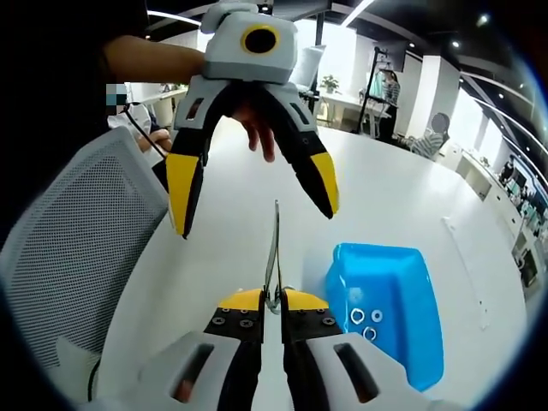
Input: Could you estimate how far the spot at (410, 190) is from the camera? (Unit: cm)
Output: 36.9 centimetres
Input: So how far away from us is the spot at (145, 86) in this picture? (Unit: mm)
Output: 2466 millimetres
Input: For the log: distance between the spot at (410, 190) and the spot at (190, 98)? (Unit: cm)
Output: 49.0 centimetres
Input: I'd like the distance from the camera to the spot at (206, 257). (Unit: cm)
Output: 20.5 centimetres
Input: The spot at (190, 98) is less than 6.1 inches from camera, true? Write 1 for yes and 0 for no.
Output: 1
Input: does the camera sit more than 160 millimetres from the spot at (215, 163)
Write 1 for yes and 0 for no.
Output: 1
